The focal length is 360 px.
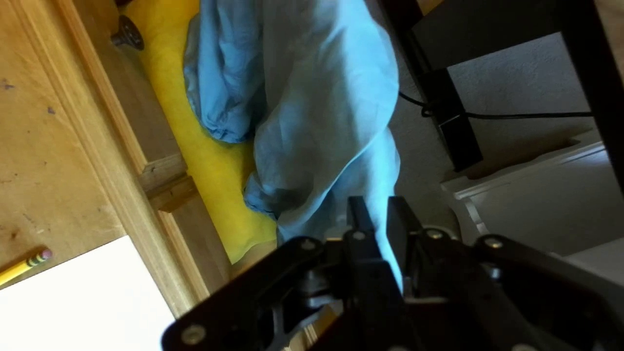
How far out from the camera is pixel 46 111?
0.242 m

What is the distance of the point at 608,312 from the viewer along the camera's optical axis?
0.297 feet

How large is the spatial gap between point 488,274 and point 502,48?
0.469 metres

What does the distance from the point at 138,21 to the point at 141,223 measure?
1.103 ft

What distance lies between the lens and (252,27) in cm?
30.3

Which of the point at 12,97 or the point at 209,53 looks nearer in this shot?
the point at 12,97

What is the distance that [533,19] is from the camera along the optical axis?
382mm

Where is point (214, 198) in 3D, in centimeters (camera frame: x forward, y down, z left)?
(49.2, 2.7, 13.8)

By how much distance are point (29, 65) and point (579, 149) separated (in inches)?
41.06

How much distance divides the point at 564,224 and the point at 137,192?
3.256 ft

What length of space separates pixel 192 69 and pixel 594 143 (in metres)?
0.934

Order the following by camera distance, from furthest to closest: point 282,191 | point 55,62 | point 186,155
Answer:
point 186,155 → point 282,191 → point 55,62

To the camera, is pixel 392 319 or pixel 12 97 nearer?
pixel 392 319

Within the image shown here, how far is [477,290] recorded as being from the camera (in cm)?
9.1

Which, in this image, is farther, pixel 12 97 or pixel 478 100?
pixel 478 100

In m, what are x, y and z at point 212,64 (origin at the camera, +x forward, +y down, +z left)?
(0.404, -0.129, 0.115)

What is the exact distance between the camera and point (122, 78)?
12.41 inches

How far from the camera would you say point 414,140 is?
94.4 cm

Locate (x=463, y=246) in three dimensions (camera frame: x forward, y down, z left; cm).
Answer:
(12.4, 2.4, -5.1)

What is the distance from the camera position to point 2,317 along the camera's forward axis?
26.9 centimetres

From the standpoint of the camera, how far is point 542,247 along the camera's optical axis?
906 mm

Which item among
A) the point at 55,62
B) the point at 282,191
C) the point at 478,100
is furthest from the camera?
the point at 478,100

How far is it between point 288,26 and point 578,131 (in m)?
1.022
